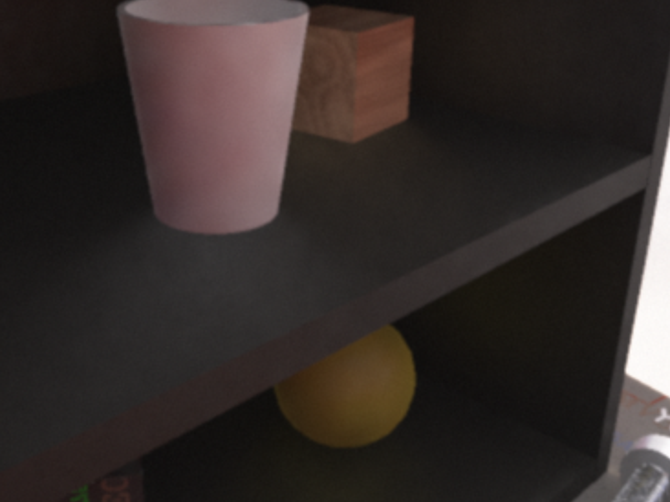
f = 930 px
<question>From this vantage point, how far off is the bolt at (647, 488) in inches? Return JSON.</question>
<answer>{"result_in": 19.9}</answer>
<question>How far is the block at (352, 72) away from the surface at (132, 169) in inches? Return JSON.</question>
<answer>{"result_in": 4.6}</answer>
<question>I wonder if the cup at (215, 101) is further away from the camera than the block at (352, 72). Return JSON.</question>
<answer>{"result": false}</answer>
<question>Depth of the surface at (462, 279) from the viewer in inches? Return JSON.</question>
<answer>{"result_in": 14.4}</answer>
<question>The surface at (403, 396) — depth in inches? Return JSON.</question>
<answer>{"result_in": 20.4}</answer>
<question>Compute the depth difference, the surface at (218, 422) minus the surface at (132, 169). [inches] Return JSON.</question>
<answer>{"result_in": 5.3}</answer>
